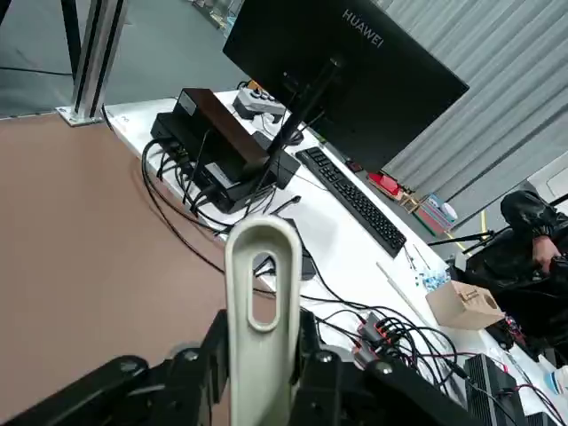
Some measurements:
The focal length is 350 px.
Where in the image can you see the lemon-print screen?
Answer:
Not in the image.
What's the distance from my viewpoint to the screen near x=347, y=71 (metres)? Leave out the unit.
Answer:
0.805
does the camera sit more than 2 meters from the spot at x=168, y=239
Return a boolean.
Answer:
False
